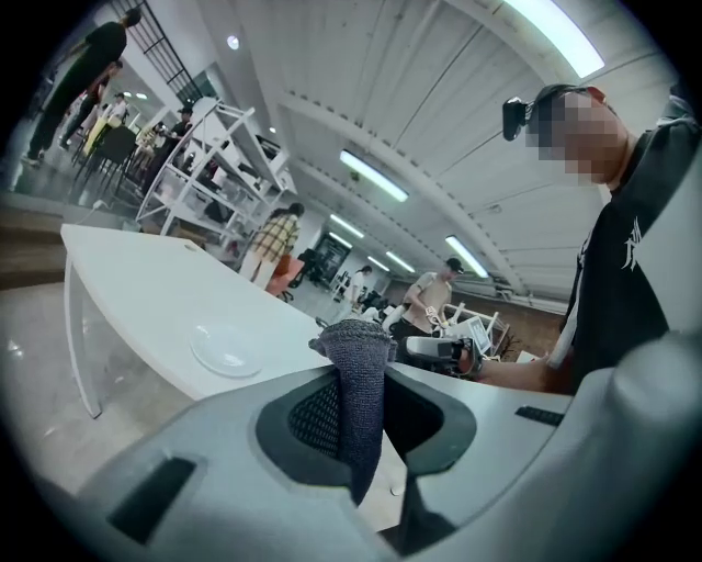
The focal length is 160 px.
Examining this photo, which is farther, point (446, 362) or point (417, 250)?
point (417, 250)

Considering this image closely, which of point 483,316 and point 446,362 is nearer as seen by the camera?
point 446,362

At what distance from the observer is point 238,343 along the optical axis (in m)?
0.34

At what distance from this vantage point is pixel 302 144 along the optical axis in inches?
118.30

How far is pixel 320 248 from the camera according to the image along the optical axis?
5.65 meters

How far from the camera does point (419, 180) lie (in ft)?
7.19

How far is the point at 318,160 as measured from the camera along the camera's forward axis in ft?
11.14

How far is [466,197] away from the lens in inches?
82.85

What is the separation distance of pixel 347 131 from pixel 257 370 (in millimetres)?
2892

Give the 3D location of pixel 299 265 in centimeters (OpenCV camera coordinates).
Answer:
(-97.7, -27.7, 282.1)

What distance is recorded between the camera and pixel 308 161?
11.904 feet

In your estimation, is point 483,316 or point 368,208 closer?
point 483,316

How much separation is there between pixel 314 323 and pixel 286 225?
4.834 ft

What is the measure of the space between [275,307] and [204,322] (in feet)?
1.14

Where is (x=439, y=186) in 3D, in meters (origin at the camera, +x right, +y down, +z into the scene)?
(1.325, -1.506, 2.262)

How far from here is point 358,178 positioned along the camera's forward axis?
2.68 meters

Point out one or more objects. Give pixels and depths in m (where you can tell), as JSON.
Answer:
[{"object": "cloth", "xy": [358, 384]}, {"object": "plate", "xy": [224, 350], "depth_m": 0.292}]

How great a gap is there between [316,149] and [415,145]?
227.9cm
